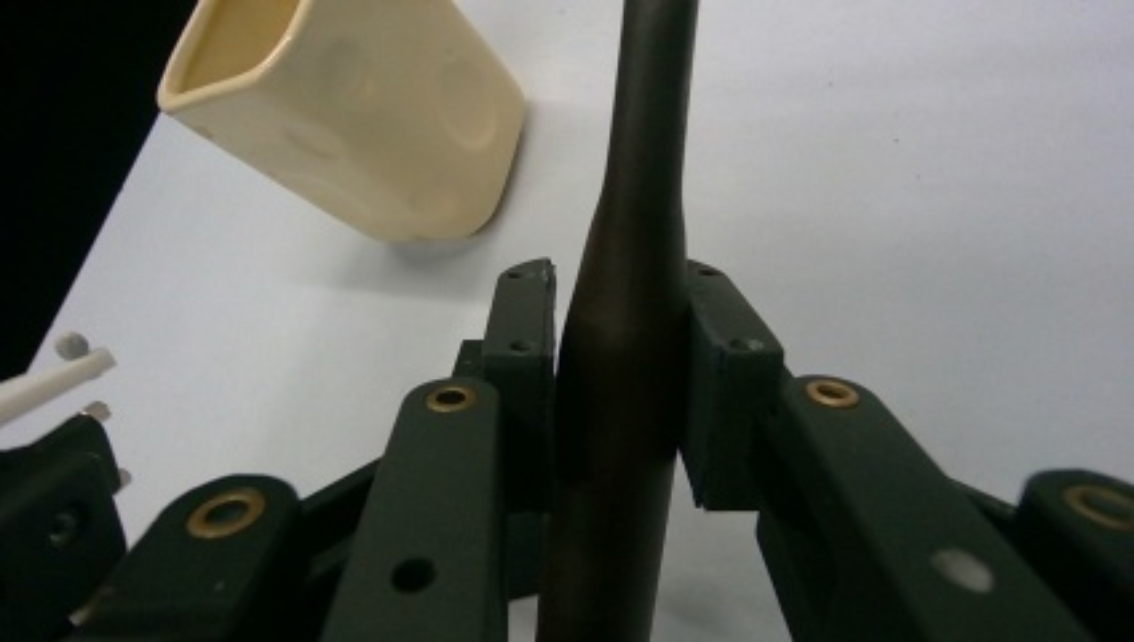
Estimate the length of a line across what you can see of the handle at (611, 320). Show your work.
Actual size: about 1.8 cm
Edges: (568, 316), (688, 327)
Size in pixels = sqrt((688 - 568)^2 + (327 - 316)^2) = 121 px
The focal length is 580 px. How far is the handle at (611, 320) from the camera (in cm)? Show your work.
Depth = focal length * actual size / size in pixels = 580 * 1.8 / 121 = 8.6 cm
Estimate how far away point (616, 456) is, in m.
0.088
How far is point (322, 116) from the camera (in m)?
0.185
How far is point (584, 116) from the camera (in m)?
0.255
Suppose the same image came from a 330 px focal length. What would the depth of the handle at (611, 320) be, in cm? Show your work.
Depth = focal length * actual size / size in pixels = 330 * 1.8 / 121 = 4.9 cm
